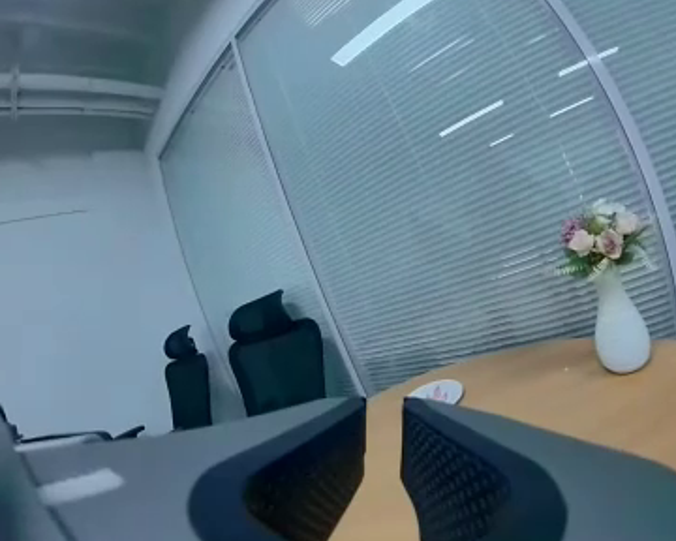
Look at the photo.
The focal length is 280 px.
**Question:** Estimate, in the real 3D scene, the distance from the spot at <168, 128> to the spot at <513, 175>.
**Answer:** 2027mm

**Question:** Estimate, in the real 3D scene, the distance from the spot at <220, 89> to the spot at <571, 111>.
**Answer:** 1496mm

**Question:** Estimate, in the real 3D scene, the distance from the spot at <415, 166> to the spot at <554, 365>.
**Answer:** 635mm

**Question:** Say the depth of the spot at <513, 175>.
**Answer:** 605mm

**Question:** What distance is the spot at <168, 128> from the camera at?
**Answer:** 1666mm

